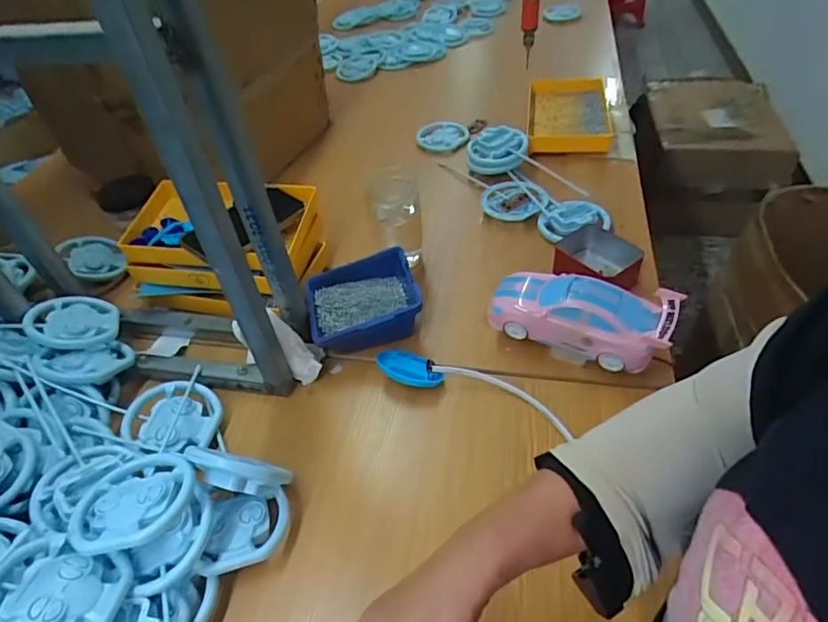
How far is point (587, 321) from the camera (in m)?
0.564
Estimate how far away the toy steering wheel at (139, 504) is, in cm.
46.8
